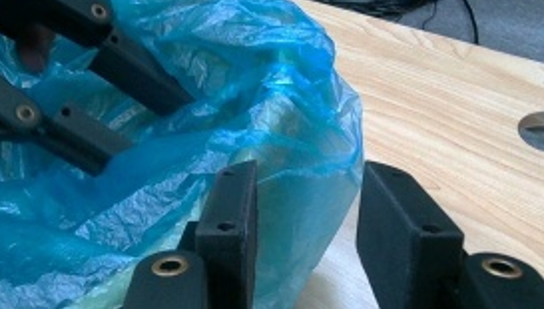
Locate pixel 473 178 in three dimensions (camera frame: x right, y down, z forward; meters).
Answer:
(0.156, 0.019, 0.337)

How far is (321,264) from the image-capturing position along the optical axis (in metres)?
0.306

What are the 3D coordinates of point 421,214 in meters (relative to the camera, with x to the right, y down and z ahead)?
(0.027, 0.011, 0.078)

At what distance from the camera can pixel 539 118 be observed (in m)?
0.370

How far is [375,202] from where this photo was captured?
0.310ft

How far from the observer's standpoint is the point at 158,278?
0.206ft

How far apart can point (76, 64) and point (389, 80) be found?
0.304m

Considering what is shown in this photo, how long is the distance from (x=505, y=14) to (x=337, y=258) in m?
1.544

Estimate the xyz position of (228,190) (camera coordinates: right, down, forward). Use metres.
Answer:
(-0.009, 0.007, 0.087)

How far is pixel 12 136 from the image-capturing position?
141 mm

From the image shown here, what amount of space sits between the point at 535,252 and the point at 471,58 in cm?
22.3

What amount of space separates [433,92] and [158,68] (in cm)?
31.4

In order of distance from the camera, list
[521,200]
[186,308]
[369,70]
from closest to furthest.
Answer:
[186,308] → [521,200] → [369,70]

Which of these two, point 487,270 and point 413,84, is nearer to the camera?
point 487,270

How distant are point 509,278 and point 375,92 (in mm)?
376

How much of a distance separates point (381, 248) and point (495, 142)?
313mm

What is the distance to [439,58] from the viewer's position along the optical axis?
0.447 meters

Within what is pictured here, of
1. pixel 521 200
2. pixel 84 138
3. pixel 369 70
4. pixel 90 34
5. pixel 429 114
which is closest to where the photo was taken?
pixel 84 138

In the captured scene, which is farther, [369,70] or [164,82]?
[369,70]

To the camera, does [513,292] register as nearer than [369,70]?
Yes

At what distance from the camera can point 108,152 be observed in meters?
0.147

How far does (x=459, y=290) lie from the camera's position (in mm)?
69

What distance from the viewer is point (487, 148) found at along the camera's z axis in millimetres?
354
